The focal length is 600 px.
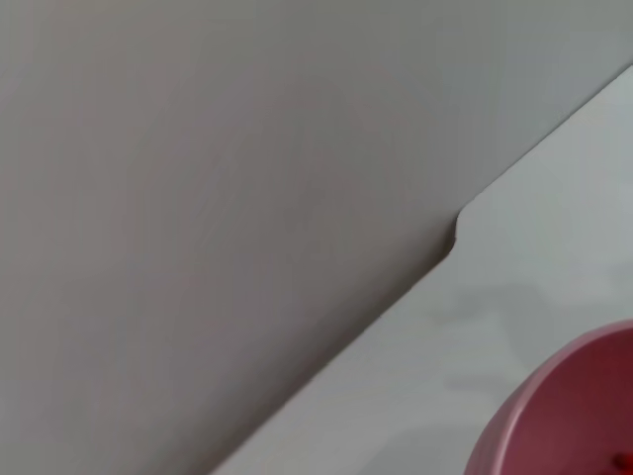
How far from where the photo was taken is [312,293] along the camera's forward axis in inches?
15.84

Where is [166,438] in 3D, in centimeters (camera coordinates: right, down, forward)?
(-8.5, 11.8, 35.9)

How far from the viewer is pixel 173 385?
1.123ft

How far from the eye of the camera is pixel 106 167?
245 millimetres

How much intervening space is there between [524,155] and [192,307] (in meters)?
0.37

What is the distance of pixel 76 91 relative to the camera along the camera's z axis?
0.22 m

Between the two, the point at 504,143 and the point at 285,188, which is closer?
the point at 285,188

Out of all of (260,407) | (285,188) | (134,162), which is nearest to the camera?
(134,162)

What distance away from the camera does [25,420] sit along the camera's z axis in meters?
0.28

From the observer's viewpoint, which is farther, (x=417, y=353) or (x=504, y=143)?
(x=504, y=143)

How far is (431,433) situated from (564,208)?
0.782 feet

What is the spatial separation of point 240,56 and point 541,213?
32.4 centimetres

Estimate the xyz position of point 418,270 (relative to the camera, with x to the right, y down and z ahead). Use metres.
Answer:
(0.091, 0.026, 0.502)

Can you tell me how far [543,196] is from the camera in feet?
1.68

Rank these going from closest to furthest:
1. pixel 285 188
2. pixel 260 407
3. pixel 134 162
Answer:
pixel 134 162
pixel 285 188
pixel 260 407

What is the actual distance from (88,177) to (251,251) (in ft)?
0.38

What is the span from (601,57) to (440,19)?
0.30m

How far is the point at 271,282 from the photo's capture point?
36.5 centimetres

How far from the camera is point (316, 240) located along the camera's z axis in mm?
379

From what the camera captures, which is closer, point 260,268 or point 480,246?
point 260,268

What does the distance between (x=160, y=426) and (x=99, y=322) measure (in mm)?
99

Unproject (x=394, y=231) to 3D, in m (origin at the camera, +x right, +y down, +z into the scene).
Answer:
(0.062, -0.007, 0.445)

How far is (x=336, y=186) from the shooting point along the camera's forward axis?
0.37 m
